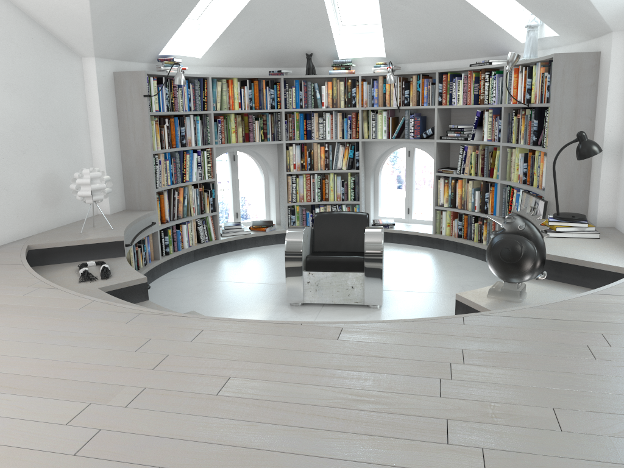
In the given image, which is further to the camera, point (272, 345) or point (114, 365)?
point (272, 345)

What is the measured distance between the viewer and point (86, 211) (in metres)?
5.11

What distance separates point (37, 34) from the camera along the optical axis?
443 centimetres

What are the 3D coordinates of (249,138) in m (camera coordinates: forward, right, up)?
(6.48, -0.75, 0.96)

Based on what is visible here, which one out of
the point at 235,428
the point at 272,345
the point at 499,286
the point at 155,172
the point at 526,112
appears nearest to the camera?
the point at 235,428

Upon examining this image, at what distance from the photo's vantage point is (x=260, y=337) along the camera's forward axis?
2.34 meters

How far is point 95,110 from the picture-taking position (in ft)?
16.6

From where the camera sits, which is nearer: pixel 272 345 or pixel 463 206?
pixel 272 345

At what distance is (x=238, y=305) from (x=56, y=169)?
1.97 m

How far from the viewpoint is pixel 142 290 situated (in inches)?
150

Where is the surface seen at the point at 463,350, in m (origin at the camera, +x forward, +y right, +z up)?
(2.18, 0.61, -0.54)

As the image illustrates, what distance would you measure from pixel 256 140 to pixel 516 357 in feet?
16.0

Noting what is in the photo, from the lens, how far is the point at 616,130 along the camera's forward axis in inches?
162

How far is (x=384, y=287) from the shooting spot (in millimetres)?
5060

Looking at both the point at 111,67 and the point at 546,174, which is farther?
the point at 111,67

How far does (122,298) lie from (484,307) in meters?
2.38

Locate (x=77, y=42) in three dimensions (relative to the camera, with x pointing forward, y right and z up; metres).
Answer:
(4.72, -2.05, 1.53)

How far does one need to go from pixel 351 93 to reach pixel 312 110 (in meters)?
0.53

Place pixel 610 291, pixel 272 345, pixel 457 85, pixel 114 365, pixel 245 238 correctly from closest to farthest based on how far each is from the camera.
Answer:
pixel 114 365
pixel 272 345
pixel 610 291
pixel 457 85
pixel 245 238

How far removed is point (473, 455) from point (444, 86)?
5.06 m

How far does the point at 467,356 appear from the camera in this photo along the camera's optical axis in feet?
6.98

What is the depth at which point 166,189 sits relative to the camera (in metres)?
5.66

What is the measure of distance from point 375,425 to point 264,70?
563 cm
